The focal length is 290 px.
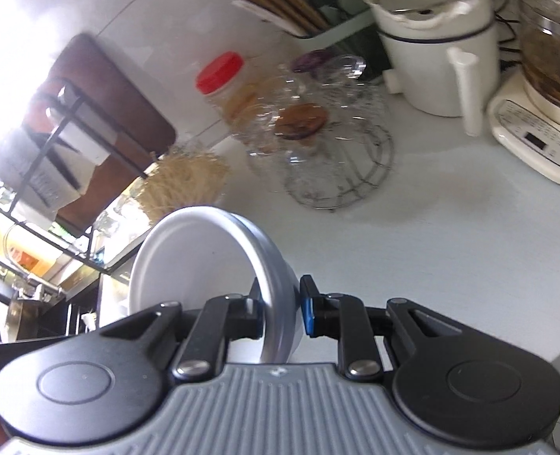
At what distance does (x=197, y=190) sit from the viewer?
39.1cm

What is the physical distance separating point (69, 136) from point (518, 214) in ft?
2.03

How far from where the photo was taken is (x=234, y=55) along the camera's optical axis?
0.41 meters

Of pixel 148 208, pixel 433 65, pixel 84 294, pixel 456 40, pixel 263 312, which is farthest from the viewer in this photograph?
pixel 84 294

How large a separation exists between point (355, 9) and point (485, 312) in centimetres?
45.1

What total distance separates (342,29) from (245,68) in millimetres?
169

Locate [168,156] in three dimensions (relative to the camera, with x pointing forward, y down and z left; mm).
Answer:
(423, -110, 174)

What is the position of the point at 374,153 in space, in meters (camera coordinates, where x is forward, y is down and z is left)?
(0.377, -0.101, -0.130)

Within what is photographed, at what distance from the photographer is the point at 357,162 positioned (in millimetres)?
382

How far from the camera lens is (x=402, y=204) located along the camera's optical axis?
329mm

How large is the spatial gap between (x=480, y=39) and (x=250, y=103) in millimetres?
370

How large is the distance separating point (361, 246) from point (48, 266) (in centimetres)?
98.2

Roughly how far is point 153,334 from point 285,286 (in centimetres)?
6.1

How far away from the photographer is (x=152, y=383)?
49 millimetres

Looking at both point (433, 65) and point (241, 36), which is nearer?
point (433, 65)

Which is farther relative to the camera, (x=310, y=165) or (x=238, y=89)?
(x=238, y=89)

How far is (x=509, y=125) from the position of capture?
253mm

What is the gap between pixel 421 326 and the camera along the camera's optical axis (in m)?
0.08

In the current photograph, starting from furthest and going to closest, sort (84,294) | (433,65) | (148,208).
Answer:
1. (84,294)
2. (148,208)
3. (433,65)

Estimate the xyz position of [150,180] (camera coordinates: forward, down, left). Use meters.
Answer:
(0.413, -0.071, 0.199)

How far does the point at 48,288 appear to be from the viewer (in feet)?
2.30

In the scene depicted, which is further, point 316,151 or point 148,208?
point 148,208

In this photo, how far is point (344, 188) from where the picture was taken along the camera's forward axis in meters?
0.38
